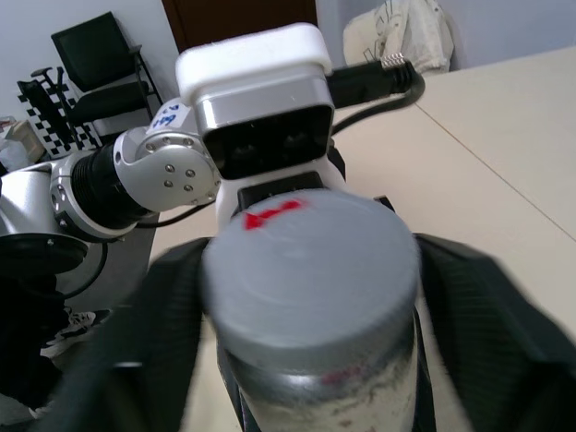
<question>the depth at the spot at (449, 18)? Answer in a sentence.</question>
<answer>The depth is 40.2 in.</answer>
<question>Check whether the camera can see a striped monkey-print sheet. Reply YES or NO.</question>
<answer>NO</answer>
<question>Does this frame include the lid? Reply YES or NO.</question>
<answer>YES</answer>
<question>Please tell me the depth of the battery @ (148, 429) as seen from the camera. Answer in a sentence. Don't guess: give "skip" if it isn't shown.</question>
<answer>skip</answer>
